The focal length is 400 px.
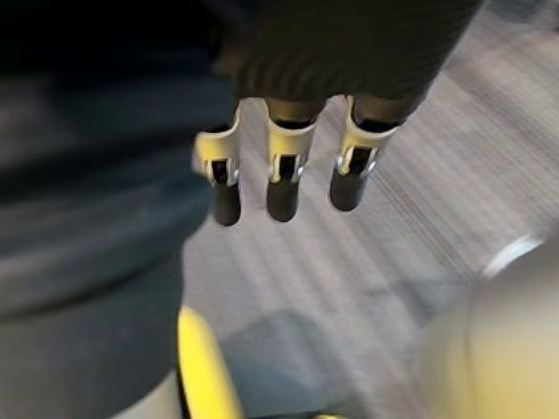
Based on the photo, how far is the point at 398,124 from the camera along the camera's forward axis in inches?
5.02

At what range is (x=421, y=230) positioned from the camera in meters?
0.60

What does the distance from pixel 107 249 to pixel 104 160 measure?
1.1cm

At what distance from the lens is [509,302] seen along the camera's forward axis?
0.634ft

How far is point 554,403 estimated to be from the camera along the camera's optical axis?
0.556 feet

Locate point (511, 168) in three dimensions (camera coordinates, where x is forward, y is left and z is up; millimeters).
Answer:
(583, -321, 55)

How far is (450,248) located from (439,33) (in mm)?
554

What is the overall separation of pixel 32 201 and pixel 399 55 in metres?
0.06

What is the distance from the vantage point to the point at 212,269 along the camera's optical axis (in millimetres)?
733

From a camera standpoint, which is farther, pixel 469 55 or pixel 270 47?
pixel 469 55

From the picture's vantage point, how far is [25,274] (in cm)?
4.4

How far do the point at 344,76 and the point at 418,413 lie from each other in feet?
1.81

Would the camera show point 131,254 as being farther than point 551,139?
No

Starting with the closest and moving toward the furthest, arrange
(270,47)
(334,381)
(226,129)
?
(270,47) < (226,129) < (334,381)

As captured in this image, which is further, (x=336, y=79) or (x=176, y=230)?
(x=336, y=79)

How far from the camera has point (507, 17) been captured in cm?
66.7

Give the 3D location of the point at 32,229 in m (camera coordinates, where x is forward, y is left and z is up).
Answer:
(0.044, 0.028, -0.002)

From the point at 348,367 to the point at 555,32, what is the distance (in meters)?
0.57

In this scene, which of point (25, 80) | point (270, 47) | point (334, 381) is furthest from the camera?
point (334, 381)

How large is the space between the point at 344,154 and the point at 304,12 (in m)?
0.09

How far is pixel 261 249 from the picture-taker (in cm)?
70.3

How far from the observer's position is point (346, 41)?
0.07 m

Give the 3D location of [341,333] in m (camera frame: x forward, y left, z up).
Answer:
(0.594, -0.091, -0.185)
